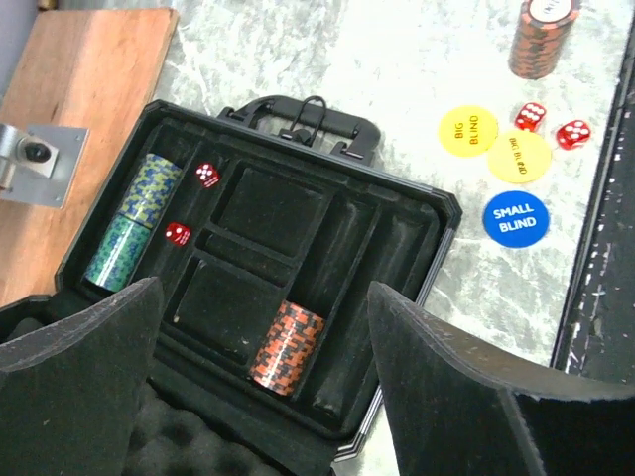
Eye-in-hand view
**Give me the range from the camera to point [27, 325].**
35.8 centimeters

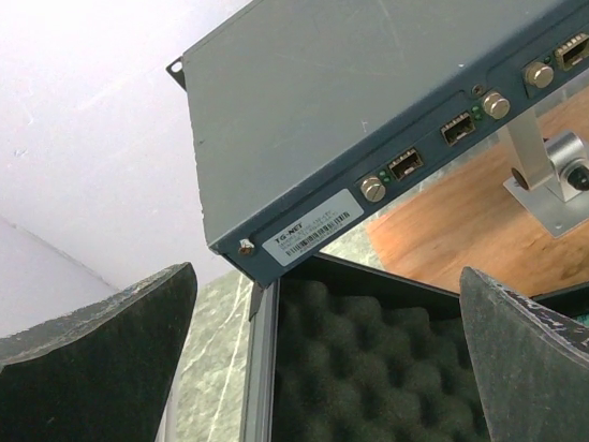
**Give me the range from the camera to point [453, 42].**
20.9 centimeters

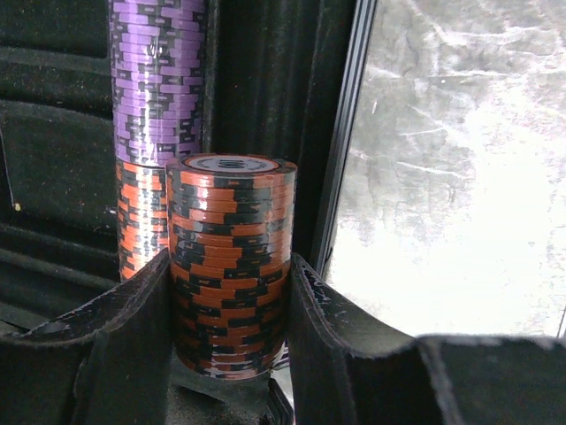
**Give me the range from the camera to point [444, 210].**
18.2 centimeters

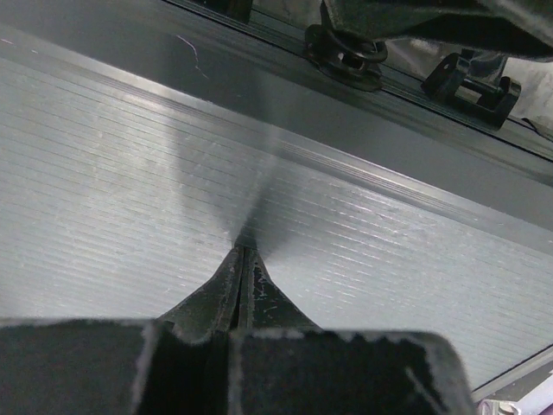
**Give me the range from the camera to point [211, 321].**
7.5 centimeters

